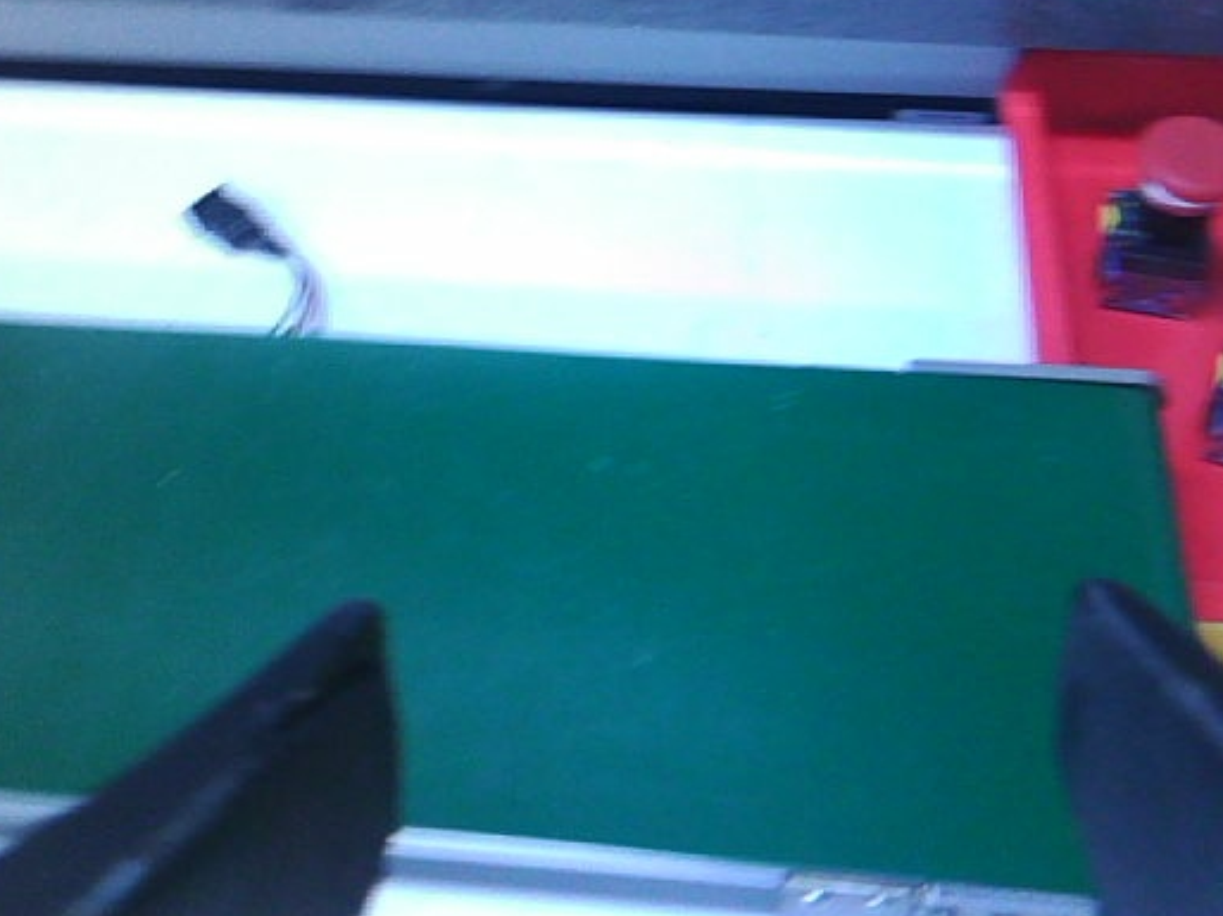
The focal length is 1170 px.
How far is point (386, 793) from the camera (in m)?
0.101
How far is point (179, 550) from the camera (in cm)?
33.3
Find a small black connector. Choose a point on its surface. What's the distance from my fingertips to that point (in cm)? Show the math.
Where the fingertips would meet: pixel (750, 682), depth: about 11.7 cm
Small black connector: pixel (217, 215), depth: about 47.8 cm
Ahead = object depth - fingertip depth = 47.8 - 11.7 = 36.1 cm
Right of the fingertips: about -20.7 cm
Down from the fingertips: about -9.1 cm
Straight-line distance = sqrt(ahead^2 + right^2 + down^2) = sqrt(36.1^2 + (-20.7)^2 + (-9.1)^2) = 42.6 cm
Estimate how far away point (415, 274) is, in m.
0.474
